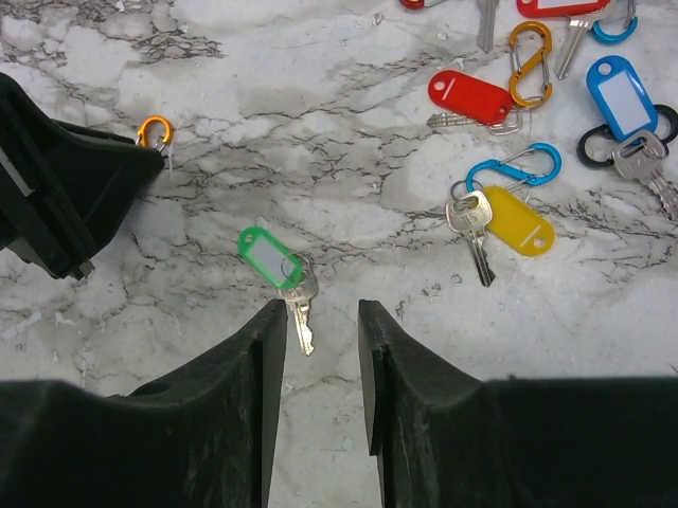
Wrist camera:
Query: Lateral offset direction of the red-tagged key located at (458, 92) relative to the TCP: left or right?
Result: Looks like right.
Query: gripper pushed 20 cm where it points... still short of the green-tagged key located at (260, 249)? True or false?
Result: false
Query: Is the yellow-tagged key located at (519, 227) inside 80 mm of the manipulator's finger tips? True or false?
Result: false
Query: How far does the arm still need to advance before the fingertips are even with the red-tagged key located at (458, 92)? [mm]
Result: That'd be 143 mm.
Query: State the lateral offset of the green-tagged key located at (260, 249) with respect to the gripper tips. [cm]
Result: It comes to 4.2 cm left.
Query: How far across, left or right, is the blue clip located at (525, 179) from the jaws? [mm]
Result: Roughly 109 mm right for the blue clip located at (525, 179).
